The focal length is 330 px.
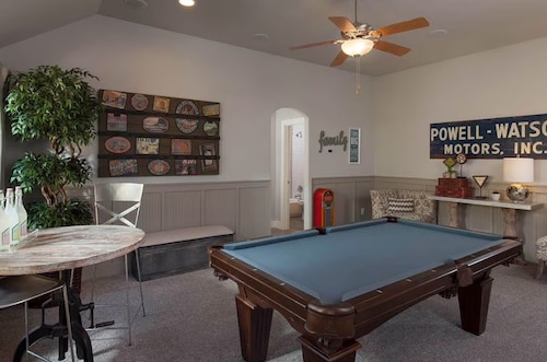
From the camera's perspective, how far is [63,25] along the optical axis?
3444mm

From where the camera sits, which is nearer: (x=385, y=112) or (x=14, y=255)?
(x=14, y=255)

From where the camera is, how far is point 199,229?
434 cm

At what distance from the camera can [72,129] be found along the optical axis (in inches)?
114

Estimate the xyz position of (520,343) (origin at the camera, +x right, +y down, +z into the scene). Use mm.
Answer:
(1782, 1174, 2474)

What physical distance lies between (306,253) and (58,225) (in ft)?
6.94

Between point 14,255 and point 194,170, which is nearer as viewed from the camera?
point 14,255

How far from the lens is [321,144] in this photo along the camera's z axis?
578 centimetres

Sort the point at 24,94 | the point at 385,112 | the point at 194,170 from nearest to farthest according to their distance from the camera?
the point at 24,94 → the point at 194,170 → the point at 385,112

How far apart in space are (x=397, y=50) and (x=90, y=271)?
12.8 ft

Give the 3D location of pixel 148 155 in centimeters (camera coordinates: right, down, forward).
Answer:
(-152, -31, 404)

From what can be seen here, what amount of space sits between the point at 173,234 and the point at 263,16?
8.94ft

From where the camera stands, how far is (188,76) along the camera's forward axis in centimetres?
433

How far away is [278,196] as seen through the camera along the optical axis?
6936 mm

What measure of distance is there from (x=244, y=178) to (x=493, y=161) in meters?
3.64

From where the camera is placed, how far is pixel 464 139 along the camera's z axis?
16.8 feet

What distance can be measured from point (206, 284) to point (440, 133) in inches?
171

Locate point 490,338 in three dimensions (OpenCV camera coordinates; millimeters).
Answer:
(1611, 1166, 2539)

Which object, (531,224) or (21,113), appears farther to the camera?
(531,224)

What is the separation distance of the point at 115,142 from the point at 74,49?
1.06 m

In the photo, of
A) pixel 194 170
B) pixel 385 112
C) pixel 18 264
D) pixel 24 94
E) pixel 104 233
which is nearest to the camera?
pixel 18 264

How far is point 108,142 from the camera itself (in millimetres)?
3768

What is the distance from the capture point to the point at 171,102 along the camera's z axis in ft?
13.7
